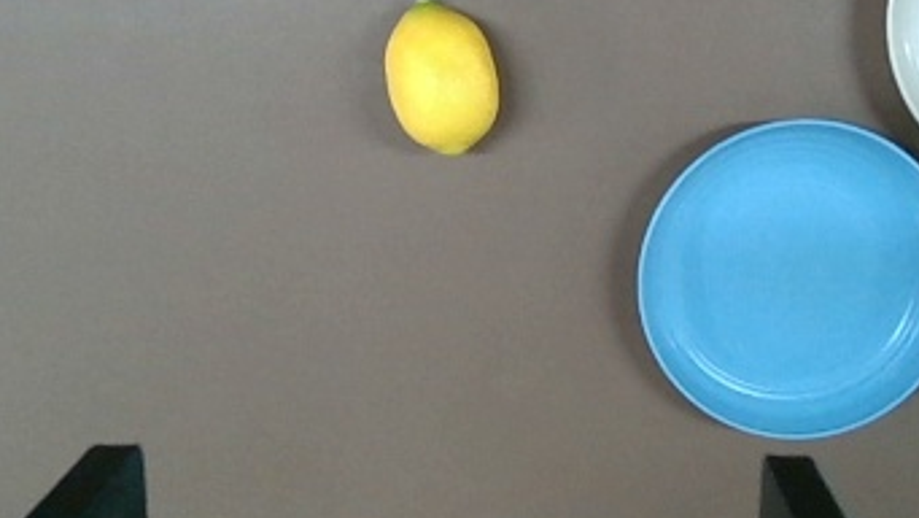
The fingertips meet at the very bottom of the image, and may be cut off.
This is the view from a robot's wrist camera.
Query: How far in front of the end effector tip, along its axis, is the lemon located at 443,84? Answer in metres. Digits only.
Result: 0.424
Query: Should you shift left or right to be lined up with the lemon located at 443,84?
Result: left
